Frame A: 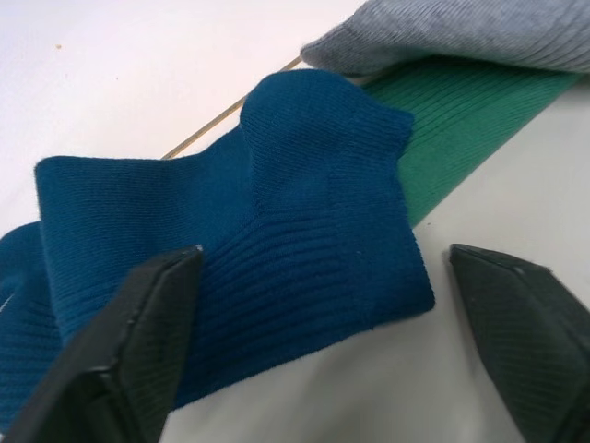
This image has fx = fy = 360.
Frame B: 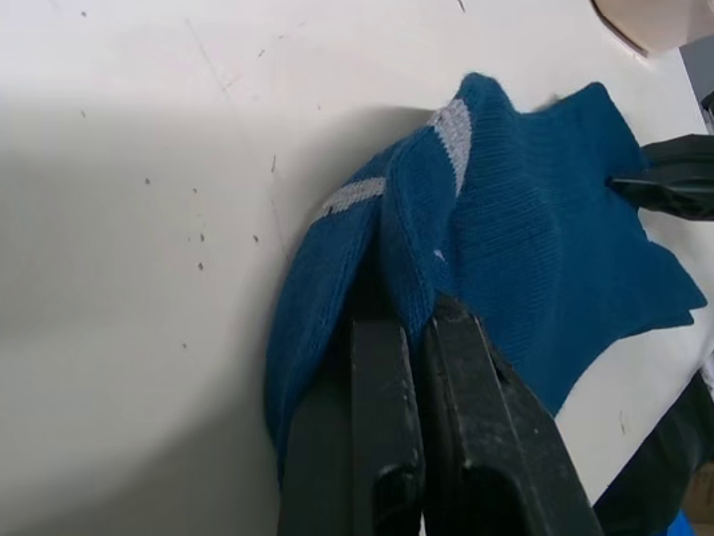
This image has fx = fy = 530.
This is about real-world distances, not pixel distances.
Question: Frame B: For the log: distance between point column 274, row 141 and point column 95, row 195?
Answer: About 3.6 centimeters

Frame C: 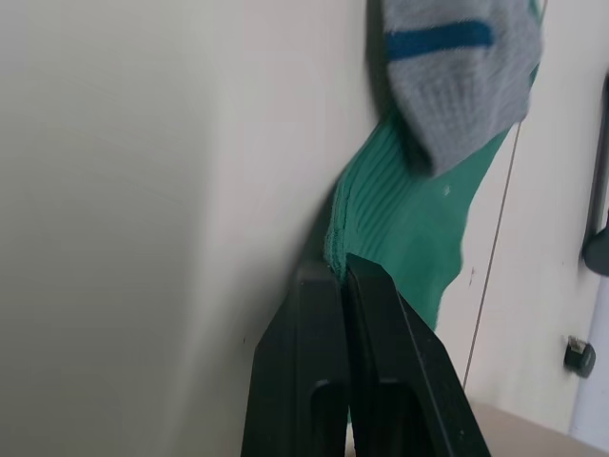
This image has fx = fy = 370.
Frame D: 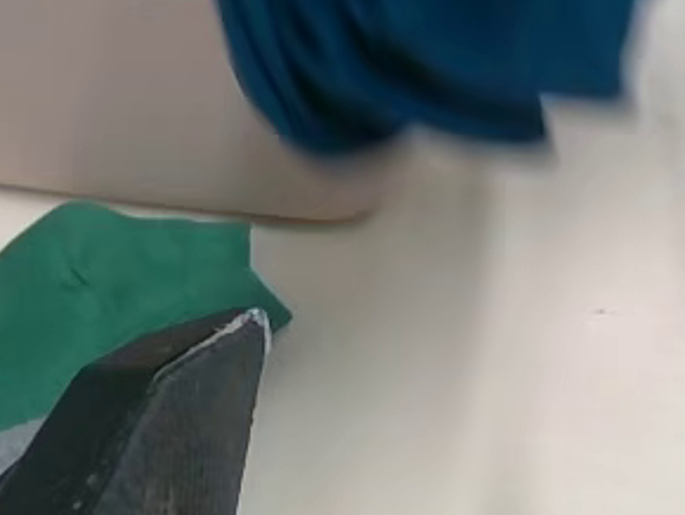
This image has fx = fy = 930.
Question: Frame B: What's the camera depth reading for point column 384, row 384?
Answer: About 6.6 centimeters

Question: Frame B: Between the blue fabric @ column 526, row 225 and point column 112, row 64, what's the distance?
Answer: About 9.7 centimeters

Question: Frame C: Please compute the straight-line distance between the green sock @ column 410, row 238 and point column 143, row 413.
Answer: About 10.4 centimeters

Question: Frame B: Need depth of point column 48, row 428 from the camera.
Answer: About 6.3 centimeters

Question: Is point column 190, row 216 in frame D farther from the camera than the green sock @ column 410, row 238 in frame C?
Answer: Yep

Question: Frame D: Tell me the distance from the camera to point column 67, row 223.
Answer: About 33.4 centimeters

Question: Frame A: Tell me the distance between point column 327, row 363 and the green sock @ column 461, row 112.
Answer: About 8.4 centimeters

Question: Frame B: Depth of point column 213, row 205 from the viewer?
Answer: About 8.6 centimeters

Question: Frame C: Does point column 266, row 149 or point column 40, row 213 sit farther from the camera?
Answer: Point column 266, row 149

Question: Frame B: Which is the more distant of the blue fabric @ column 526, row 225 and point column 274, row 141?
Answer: The blue fabric @ column 526, row 225

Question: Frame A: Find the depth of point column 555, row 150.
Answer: About 10.7 centimeters

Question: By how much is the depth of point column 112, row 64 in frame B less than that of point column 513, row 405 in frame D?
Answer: 20.5 centimeters

